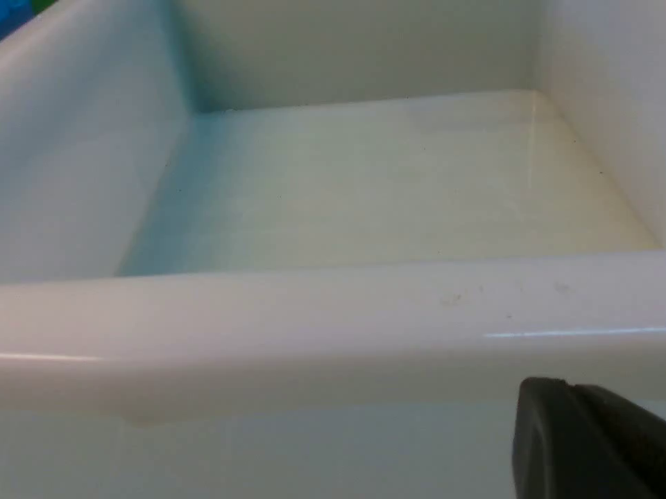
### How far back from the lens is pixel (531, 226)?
Around 15.8 in.

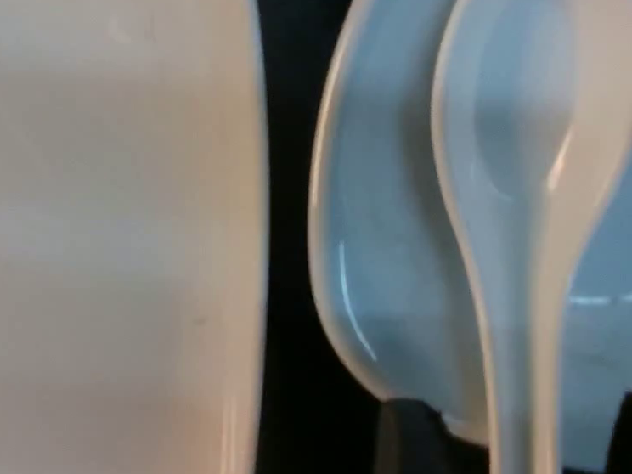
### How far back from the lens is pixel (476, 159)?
Around 6.7 in.

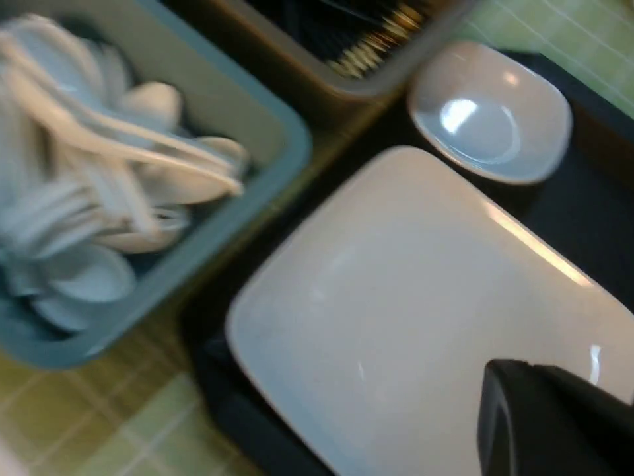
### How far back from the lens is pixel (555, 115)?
Around 20.4 in.

